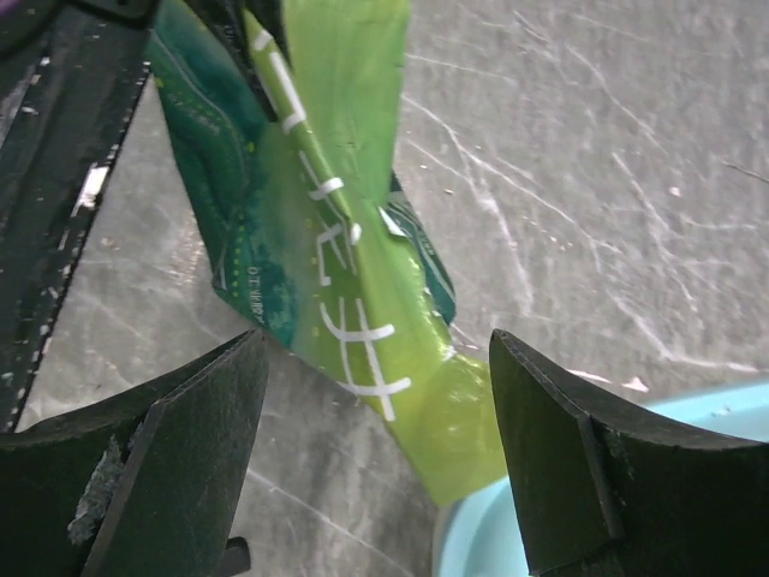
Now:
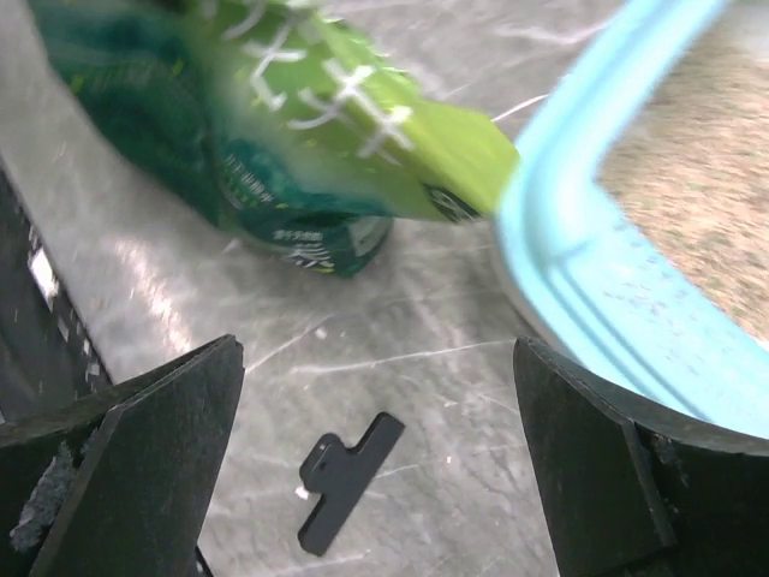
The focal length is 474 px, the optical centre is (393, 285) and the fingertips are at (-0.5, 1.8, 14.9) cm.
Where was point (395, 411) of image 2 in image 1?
[254, 546]
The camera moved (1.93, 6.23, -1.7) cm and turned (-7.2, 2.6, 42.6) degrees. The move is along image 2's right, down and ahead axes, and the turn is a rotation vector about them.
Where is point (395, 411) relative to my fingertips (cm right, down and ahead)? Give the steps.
Match in image 1: (254, 546)
Lens distortion: small
Corrected for the turn = (254, 546) rotated by (7.2, -2.6, -42.6) degrees = (424, 509)
Shift in y = 509 - 411 = 98 px
Pixels from centre = 509 - 285 = 224 px
Depth = (focal length · move down - pixels from centre · move ahead) / shift = (474 · 6.23 - 224 · (-1.7)) / 98 = (2953.02 - (-380.8)) / 98 = 3333.82 / 98 = 34.0 cm
Right of the camera = (x - centre x) · depth / focal length = (395 - 393) · 34.0 / 474 = 0.1 cm
Down from the camera = (y - centre y) · depth / focal length = (411 - 285) · 34.0 / 474 = 9.0 cm
From the fingertips = (right, down, depth) - fingertips = (0.1, 9.0, 34.0) - (-0.5, 1.8, 14.9) = (0.6, 7.2, 19.1) cm
Between the fingers? no
